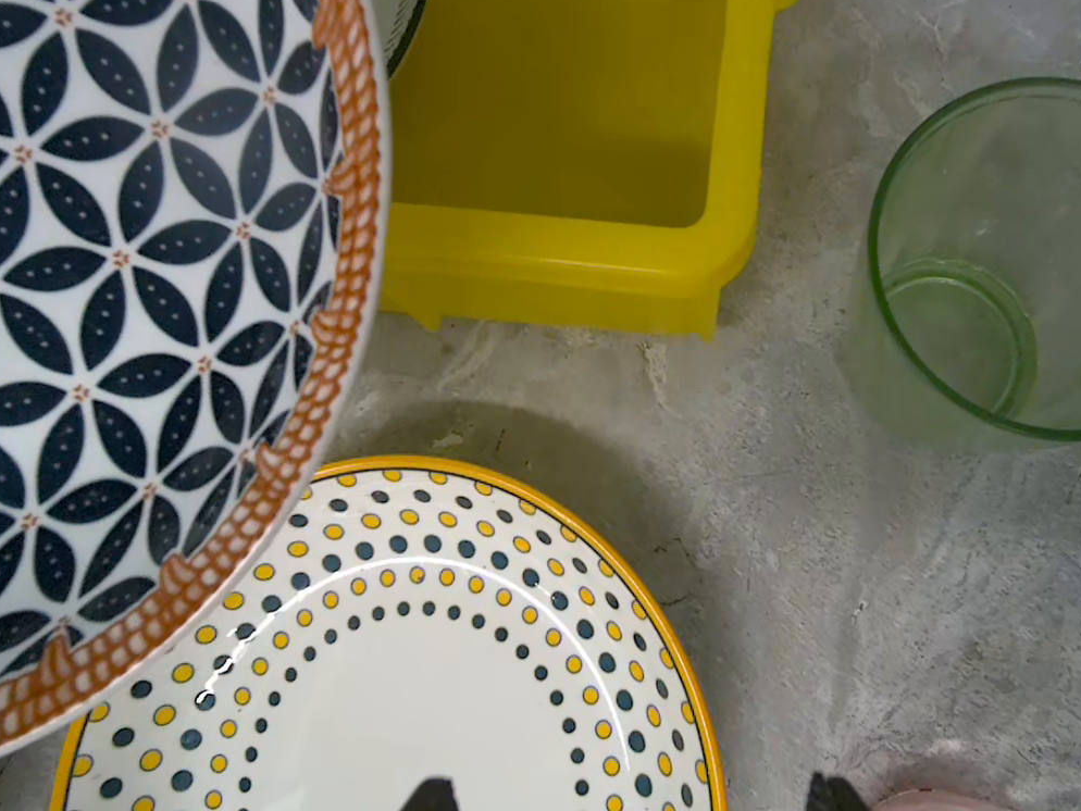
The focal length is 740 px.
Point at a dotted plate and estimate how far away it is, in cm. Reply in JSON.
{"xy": [450, 639], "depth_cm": 24.8}
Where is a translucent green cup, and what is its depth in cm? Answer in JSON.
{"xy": [1045, 317], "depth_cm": 24.6}
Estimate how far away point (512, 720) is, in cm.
24.2
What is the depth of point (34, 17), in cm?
14.3
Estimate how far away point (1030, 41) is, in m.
0.277
